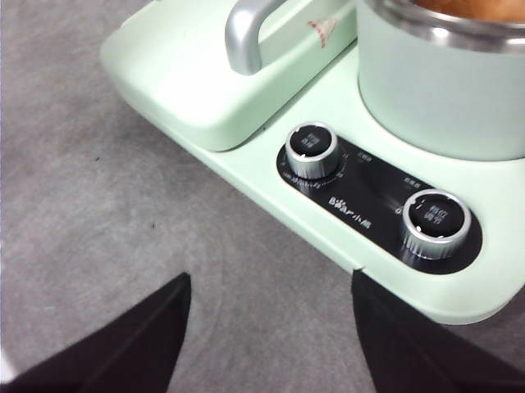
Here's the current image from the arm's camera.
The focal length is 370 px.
knobs in view: Yes.
